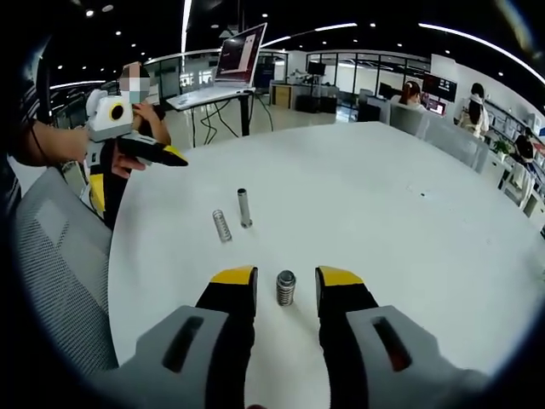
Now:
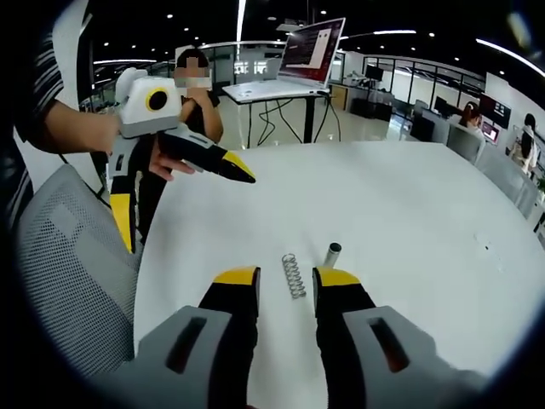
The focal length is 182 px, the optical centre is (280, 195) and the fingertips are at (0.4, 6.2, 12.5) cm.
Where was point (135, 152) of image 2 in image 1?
[103, 152]
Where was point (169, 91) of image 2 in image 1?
[124, 105]
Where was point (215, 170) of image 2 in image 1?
[159, 160]
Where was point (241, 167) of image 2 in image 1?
[177, 155]
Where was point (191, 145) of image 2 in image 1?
[141, 144]
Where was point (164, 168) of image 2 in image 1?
[123, 168]
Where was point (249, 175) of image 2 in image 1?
[183, 160]
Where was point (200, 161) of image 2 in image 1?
[148, 156]
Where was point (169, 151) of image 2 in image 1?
[125, 152]
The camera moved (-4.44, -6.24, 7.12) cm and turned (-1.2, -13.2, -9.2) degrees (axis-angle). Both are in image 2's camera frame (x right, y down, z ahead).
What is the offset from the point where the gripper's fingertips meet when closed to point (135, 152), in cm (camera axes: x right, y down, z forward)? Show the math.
Match in image 1: (103, 152)
Lens distortion: too large to triangulate
Depth ≈ 14.0 cm
Right of the camera ≈ -15.0 cm
Down from the camera ≈ -4.5 cm
From the fingertips = (right, down, depth) - fingertips = (-15.0, -4.5, 14.0) - (0.4, 6.2, 12.5) = (-15.4, -10.7, 1.5) cm
Between the fingers? no
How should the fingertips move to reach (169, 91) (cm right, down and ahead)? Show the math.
Match in image 1: (124, 105)
Lens distortion: too large to triangulate
Depth ≈ 14.1 cm
Right of the camera ≈ -11.7 cm
Down from the camera ≈ -11.0 cm
From the fingertips = (right, down, depth) - fingertips = (-11.7, -11.0, 14.1) - (0.4, 6.2, 12.5) = (-12.1, -17.2, 1.6) cm
Between the fingers? no
